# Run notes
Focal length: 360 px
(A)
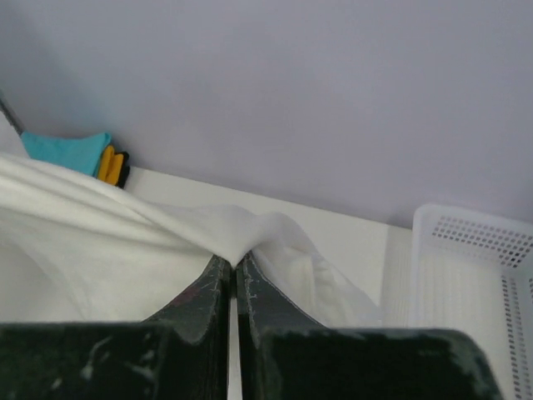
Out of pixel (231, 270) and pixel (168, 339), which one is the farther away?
pixel (231, 270)
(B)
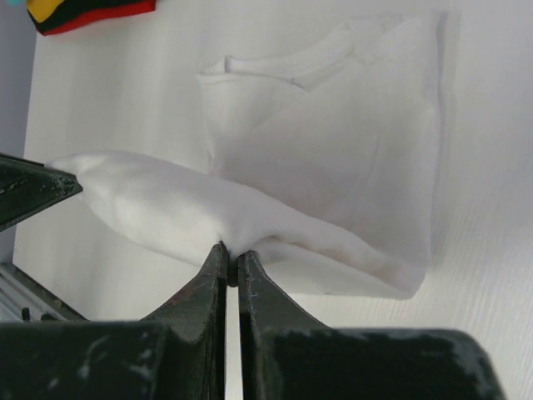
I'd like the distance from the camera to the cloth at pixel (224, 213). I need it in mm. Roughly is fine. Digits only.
146
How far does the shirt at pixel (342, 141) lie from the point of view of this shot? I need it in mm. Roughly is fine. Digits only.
333
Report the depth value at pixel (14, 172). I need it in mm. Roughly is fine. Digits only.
239
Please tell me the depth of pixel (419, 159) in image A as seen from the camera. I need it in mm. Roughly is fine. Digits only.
646
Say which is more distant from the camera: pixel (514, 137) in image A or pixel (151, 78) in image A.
pixel (151, 78) in image A
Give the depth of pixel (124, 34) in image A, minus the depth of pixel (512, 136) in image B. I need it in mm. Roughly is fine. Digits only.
340
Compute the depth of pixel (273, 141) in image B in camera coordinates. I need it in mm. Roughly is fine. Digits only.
368
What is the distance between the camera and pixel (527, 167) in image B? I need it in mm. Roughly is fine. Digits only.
265
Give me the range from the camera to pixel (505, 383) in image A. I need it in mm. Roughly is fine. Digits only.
583
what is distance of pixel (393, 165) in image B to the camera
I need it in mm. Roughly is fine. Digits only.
311
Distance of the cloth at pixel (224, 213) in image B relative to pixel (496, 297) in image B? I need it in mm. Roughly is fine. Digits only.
237
